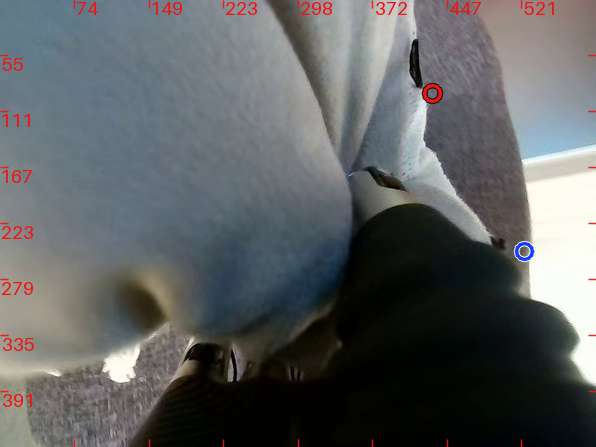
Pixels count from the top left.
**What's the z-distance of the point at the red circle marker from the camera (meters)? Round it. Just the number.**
0.52

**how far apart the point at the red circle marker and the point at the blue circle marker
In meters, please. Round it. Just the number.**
0.32

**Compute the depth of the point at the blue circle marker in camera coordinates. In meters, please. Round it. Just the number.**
0.47

